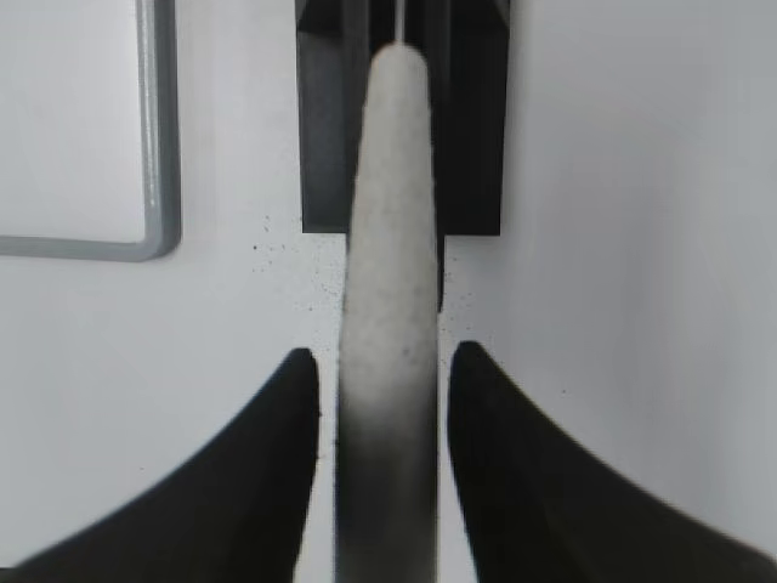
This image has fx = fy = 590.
In image space, the end effector points at the knife at <389, 243> after moving up.
